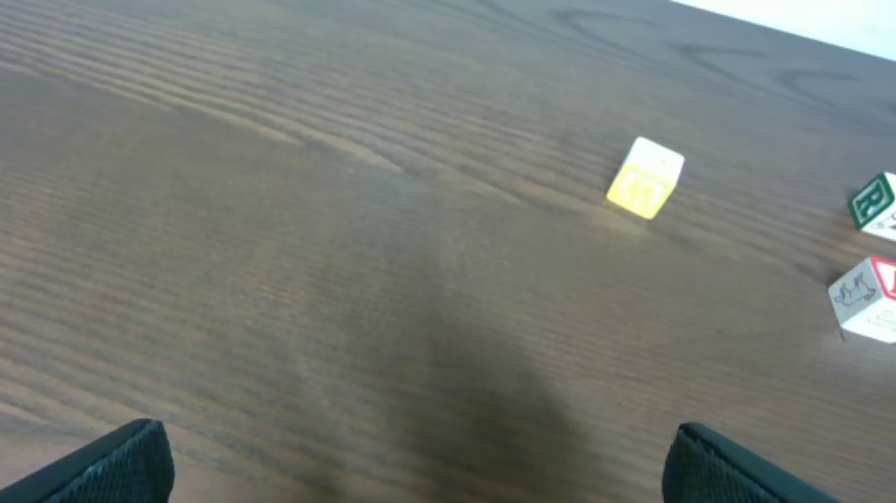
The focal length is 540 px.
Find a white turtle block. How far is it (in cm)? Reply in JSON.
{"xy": [883, 301], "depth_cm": 27.3}
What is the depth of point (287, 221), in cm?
27.4
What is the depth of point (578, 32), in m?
0.454
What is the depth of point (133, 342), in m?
0.221
